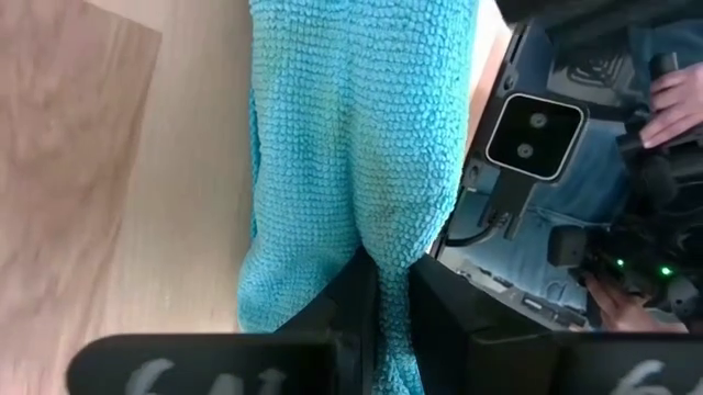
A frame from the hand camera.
> What's the range from the camera to the spot at pixel [387, 254]? (Unit: millimetres) Just the number.
88
> What's the range from the camera to the spot at pixel [250, 178]? (Unit: millimetres) Just the number.
108
> What's the range from the camera to the spot at pixel [45, 143]? (Unit: millimetres) Just the number.
69
